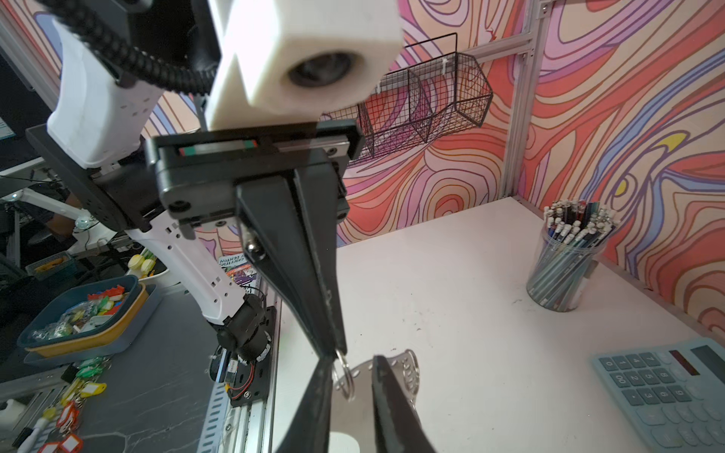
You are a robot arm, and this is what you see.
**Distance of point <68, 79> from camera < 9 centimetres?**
No.

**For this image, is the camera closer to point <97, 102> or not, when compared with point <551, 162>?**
Yes.

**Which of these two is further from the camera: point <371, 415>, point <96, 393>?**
Point <96, 393>.

